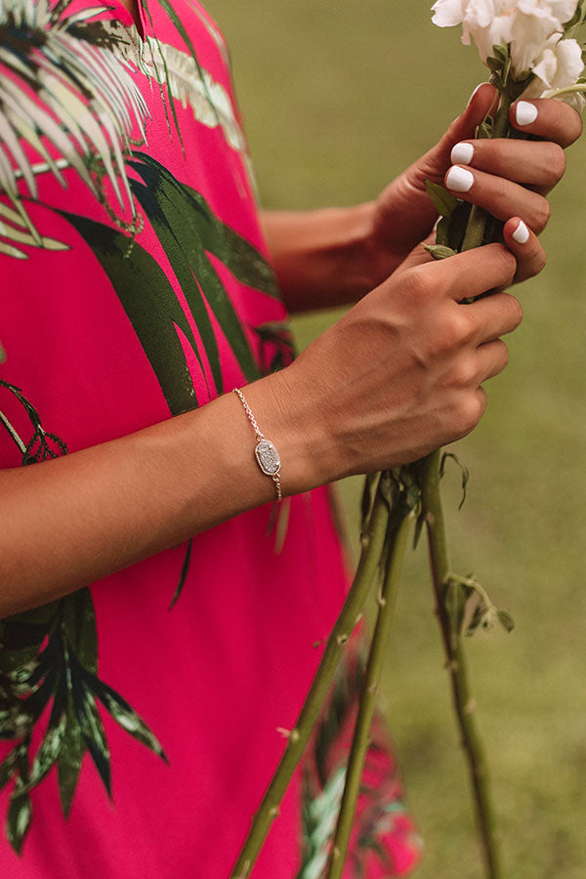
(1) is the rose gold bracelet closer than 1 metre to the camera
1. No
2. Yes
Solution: 2
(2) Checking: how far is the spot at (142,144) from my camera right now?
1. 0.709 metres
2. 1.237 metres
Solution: 1
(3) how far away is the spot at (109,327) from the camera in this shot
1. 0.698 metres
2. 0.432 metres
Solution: 1
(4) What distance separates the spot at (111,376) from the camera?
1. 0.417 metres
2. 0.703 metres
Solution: 2
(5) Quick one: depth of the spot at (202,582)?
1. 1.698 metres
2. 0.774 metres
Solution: 2
